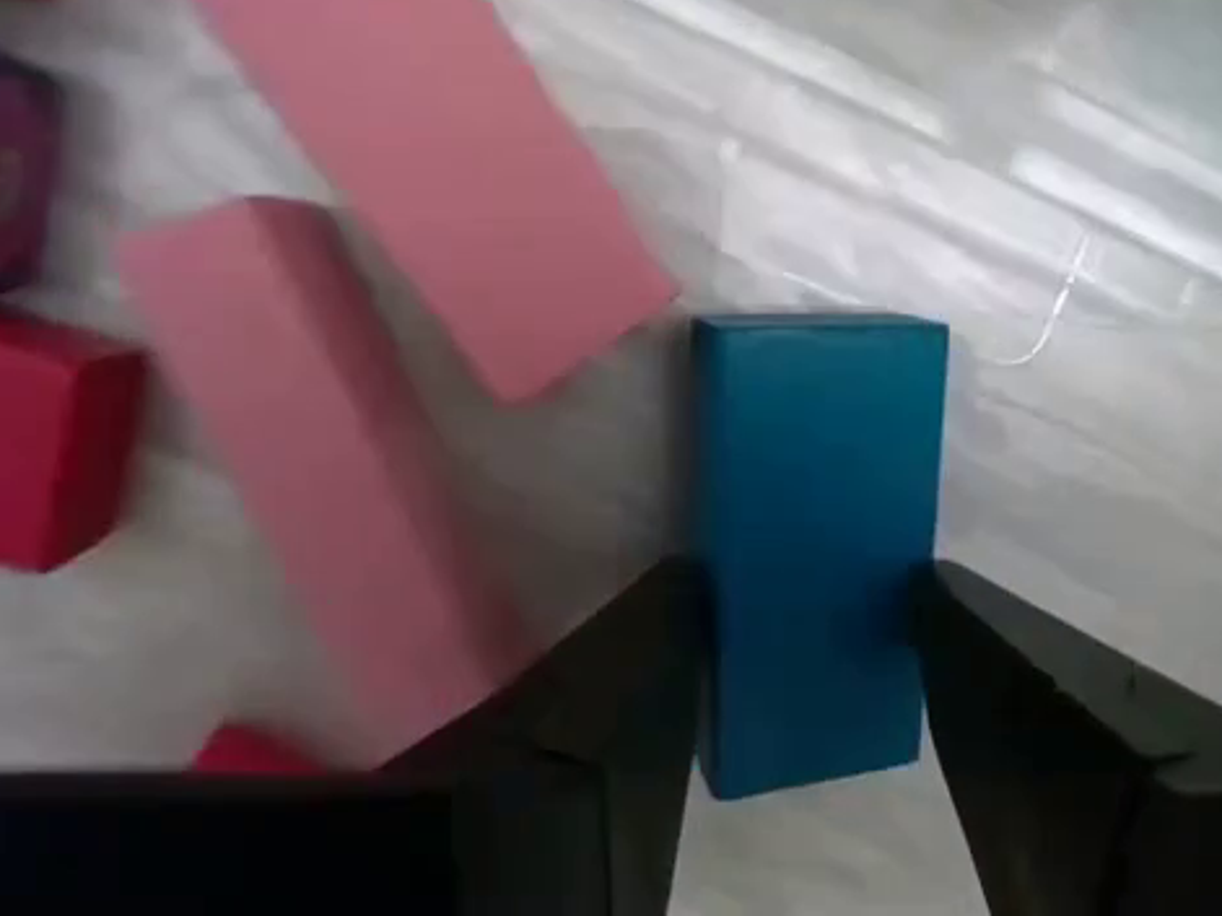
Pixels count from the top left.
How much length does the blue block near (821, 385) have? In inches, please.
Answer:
About 2.3 in, I think.
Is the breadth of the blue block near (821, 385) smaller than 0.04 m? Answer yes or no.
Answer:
Yes
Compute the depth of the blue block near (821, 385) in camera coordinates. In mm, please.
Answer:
The camera is 97 mm from the blue block near (821, 385).
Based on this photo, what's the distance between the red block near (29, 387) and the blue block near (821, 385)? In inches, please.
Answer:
It's about 3.2 in.
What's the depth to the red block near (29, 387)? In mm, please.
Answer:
83 mm, roughly.
